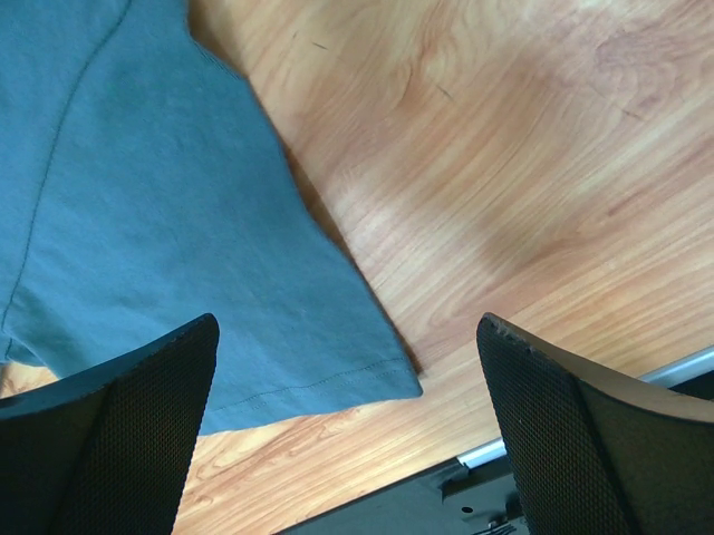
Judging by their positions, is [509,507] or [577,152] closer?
[577,152]

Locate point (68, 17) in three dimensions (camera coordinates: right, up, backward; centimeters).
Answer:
(-9.2, 8.0, -13.8)

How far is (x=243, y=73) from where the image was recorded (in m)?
0.140

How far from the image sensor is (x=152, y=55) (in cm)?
13.9

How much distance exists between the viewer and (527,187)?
0.143 meters

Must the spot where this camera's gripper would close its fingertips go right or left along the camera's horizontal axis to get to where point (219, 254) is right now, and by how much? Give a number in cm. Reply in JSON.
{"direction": "left", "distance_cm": 5.4}

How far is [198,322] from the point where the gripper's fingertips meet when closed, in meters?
0.049

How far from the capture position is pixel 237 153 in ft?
0.505

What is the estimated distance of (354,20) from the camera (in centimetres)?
12.5

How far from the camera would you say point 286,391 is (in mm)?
219

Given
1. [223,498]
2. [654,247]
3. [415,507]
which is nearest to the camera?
[654,247]

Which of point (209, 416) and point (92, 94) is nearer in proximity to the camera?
point (92, 94)

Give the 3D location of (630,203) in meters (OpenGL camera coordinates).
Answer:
(0.091, 0.020, -0.139)

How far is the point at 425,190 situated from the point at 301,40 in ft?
0.203

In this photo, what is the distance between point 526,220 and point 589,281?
0.116 feet

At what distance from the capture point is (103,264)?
0.197 meters

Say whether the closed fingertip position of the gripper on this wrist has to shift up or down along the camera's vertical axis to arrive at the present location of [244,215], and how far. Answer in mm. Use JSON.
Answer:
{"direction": "up", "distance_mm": 40}

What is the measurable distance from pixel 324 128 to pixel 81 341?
18.1 centimetres

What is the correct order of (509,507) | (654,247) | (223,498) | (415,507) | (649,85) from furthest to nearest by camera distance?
(223,498), (415,507), (509,507), (654,247), (649,85)

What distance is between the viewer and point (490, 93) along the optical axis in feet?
0.424

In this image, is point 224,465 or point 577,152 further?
point 224,465

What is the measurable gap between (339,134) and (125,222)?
102mm

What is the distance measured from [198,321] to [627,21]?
0.147 meters

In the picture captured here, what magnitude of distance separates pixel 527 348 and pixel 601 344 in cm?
8.3

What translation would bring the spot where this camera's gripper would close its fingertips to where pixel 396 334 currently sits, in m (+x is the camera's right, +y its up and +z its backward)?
(0.020, -0.010, -0.038)

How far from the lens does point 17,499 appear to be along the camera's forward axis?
63 millimetres

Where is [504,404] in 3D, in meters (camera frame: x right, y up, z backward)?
(0.045, -0.041, -0.126)
